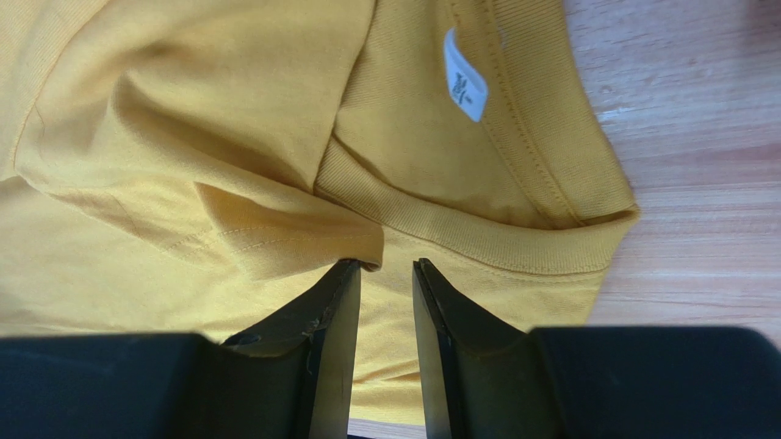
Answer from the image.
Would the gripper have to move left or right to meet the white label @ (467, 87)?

right

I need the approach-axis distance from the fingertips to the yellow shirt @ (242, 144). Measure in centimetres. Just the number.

2.4

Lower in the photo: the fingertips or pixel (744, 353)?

pixel (744, 353)

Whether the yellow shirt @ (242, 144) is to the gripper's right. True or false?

false

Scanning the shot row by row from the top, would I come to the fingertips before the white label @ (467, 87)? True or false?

false

